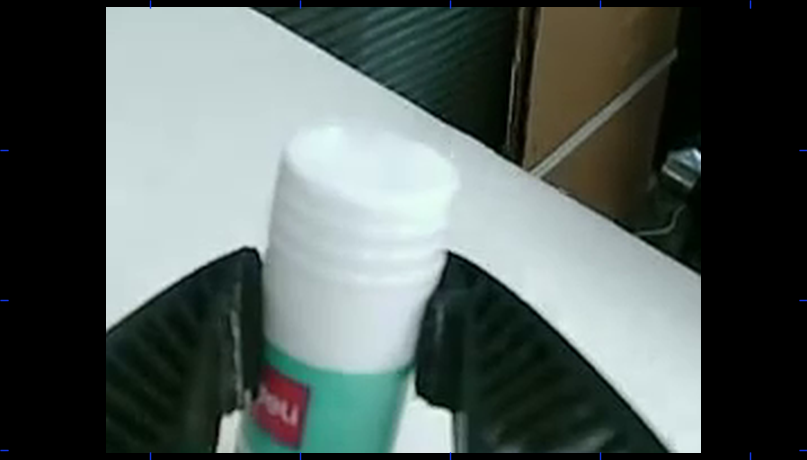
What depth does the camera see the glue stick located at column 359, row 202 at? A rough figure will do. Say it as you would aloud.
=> Thirteen centimetres
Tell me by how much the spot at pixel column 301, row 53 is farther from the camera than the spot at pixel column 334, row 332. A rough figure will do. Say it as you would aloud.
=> Fifty-two centimetres
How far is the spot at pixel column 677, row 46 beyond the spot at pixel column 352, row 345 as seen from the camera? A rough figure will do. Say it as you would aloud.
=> One hundred forty-nine centimetres
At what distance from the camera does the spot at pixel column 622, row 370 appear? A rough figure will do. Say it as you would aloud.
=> Forty-eight centimetres
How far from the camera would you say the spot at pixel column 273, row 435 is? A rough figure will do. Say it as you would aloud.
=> Fourteen centimetres
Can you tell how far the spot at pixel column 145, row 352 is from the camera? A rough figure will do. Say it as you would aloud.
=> Eleven centimetres
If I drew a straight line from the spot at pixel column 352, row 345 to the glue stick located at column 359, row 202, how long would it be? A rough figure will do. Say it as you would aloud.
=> Two centimetres
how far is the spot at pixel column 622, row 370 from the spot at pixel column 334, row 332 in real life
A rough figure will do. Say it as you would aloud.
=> Thirty-seven centimetres
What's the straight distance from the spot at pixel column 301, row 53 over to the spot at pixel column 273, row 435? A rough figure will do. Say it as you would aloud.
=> Fifty-three centimetres
